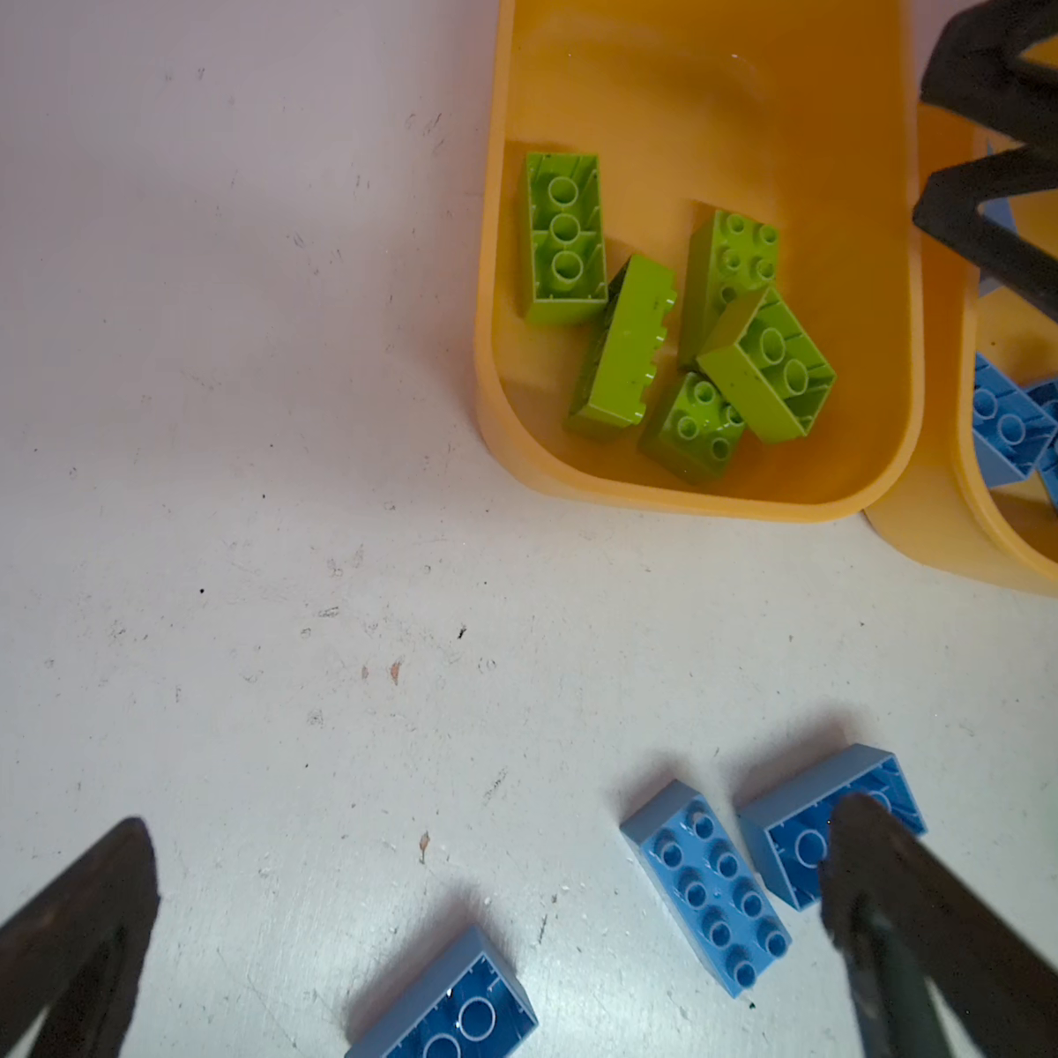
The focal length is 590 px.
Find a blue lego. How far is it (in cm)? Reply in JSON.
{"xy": [675, 831], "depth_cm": 22.6}
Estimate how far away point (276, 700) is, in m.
0.23
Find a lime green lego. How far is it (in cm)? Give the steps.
Position in the image: (563, 178)
Edge pixels: (565, 154), (565, 324)
Span in pixels = 324 − 154 = 170 px
Physical span ≈ 7.0 cm
Distance = focal length × physical span ÷ span in pixels = 590 × 7.0 ÷ 170 = 24.3 cm
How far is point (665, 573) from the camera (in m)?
0.26
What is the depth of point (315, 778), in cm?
23.1
